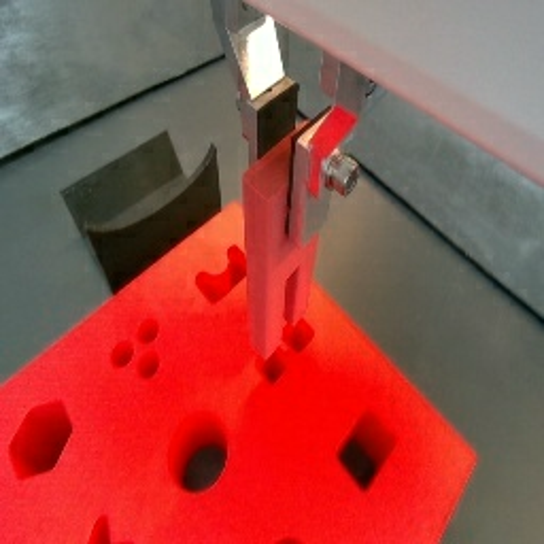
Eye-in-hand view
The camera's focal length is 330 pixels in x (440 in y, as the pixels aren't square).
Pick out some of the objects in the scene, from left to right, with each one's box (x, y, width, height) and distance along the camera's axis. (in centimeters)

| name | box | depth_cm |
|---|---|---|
| red board with holes | [0, 206, 476, 338] | 20.5 |
| black curved plastic part | [64, 134, 157, 157] | 35.8 |

